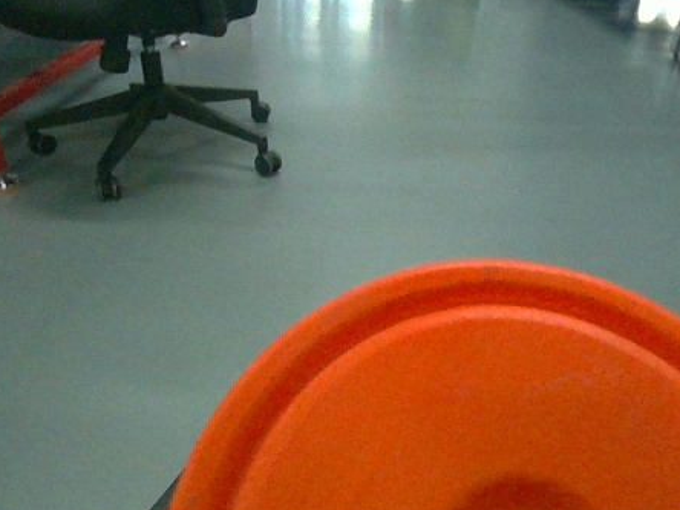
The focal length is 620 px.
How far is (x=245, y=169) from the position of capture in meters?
1.575

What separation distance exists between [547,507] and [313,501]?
0.033m

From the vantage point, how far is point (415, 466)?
87mm

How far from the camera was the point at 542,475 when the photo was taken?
0.085 meters

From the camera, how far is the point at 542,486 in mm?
85

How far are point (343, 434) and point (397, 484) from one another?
10mm

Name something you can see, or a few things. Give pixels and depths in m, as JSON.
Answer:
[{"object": "capacitor", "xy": [515, 464], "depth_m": 0.086}]

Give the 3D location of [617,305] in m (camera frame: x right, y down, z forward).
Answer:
(0.037, 0.007, 0.081)

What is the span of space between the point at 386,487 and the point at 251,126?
1.815 meters

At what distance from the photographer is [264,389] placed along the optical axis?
90 mm

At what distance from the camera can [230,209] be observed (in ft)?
4.569

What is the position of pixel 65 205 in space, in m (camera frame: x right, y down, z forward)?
(-0.613, -0.111, 1.411)

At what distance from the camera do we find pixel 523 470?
0.086 meters

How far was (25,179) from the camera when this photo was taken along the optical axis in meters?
1.523
